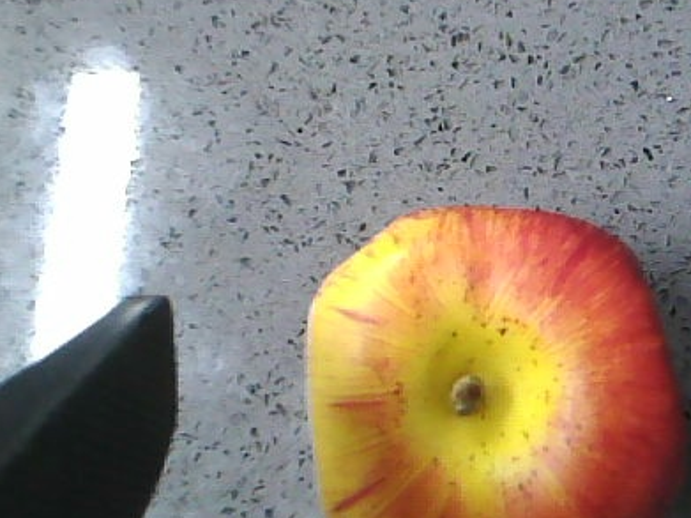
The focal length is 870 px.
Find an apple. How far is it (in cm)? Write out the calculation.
Pixel: (493, 395)
Edge pixels: (310, 400), (679, 400)
Span in the image = 679 - 310 = 369 px
Actual span ~ 5.5 cm
Distance from the camera = focal length * actual span / span in the image = 870 * 5.5 / 369 = 13.0 cm
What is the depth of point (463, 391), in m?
0.13
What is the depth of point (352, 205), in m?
0.20
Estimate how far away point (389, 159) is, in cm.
20.0
